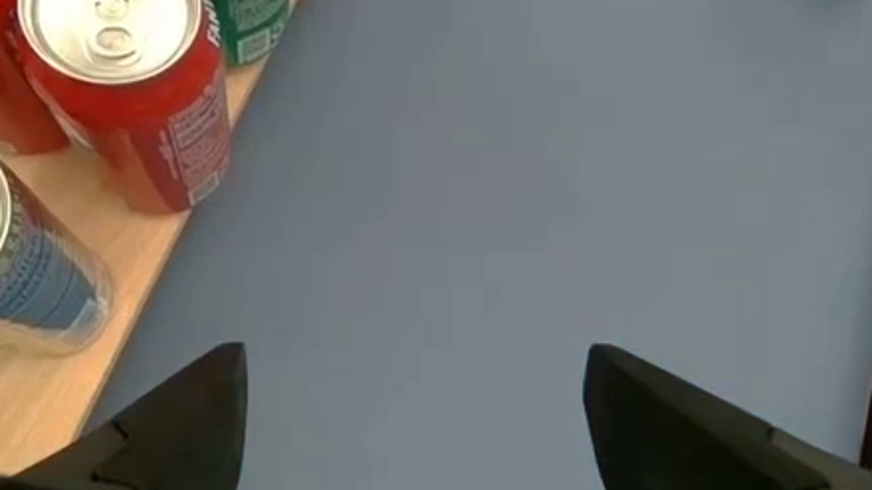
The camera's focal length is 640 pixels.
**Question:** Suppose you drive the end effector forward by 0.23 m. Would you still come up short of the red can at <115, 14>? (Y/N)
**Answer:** N

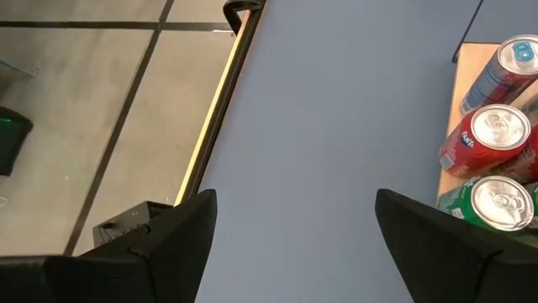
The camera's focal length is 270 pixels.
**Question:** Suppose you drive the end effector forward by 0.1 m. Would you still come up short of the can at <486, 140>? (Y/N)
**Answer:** Y

